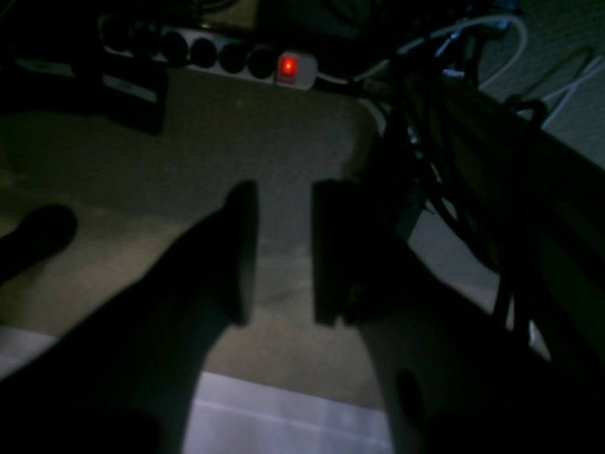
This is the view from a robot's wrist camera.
Find the depth of the surface at column 553, row 60. Reply in plain English. 19.4 inches from the camera.
Which is nearer to the camera, would you say: the surface at column 249, row 381 or the surface at column 302, row 60? Reply in plain English. Looks like the surface at column 302, row 60.
Distance from camera: which is greater, the surface at column 437, row 51 or the surface at column 329, row 127? Reply in plain English. It would be the surface at column 329, row 127.
From where the camera sits, does the surface at column 34, row 300 lie nearer than the surface at column 251, row 104? no
How far does the surface at column 249, row 381 sit from the surface at column 251, row 104? Reply in plain English. I get 31.4 inches.
